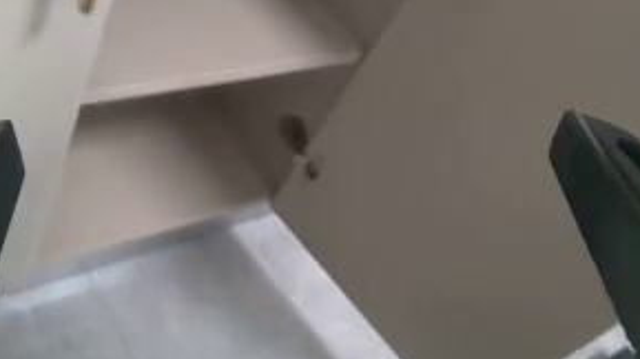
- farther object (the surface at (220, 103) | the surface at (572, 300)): surface at (220, 103)
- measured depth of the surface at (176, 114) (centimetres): 102.4
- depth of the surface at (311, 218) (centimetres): 100.6
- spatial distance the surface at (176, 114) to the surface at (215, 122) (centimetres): 6.4
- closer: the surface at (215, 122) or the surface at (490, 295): surface at (490, 295)
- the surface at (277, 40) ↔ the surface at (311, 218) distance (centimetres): 29.5
